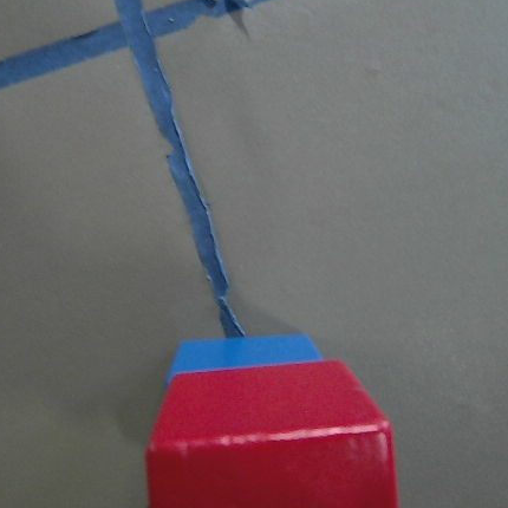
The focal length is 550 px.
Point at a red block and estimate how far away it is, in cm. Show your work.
Pixel: (271, 441)
Opposite edges: (150, 438), (391, 438)
Size in the image = 391 - 150 = 241 px
True size ~ 5.2 cm
Distance from the camera = focal length * true size / size in the image = 550 * 5.2 / 241 = 11.9 cm
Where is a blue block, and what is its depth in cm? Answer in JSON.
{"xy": [284, 346], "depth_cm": 19.3}
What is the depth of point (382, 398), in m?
0.213
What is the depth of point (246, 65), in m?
0.209
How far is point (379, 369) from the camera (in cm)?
21.3
